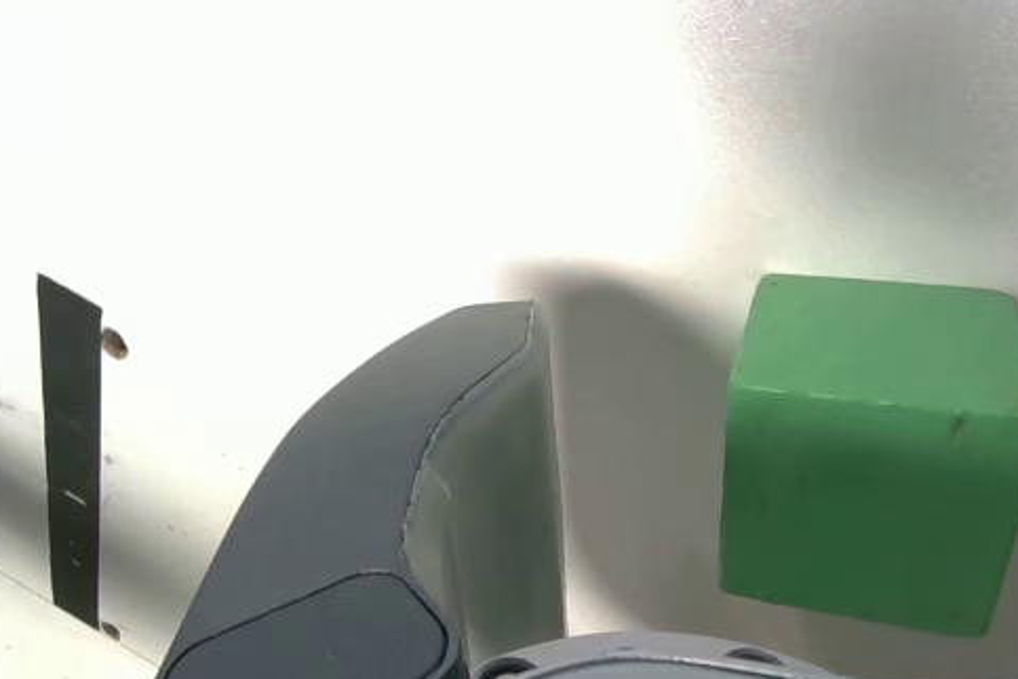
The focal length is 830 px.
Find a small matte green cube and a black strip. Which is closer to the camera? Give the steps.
Small matte green cube: at (886, 433), depth ≈ 11.0 cm
Black strip: at (70, 321), depth ≈ 21.5 cm
Comparison: 11.0 < 21.5
Closer to the camera: small matte green cube
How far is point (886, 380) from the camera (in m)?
0.113
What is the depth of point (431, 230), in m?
0.164
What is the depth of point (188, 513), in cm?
24.1
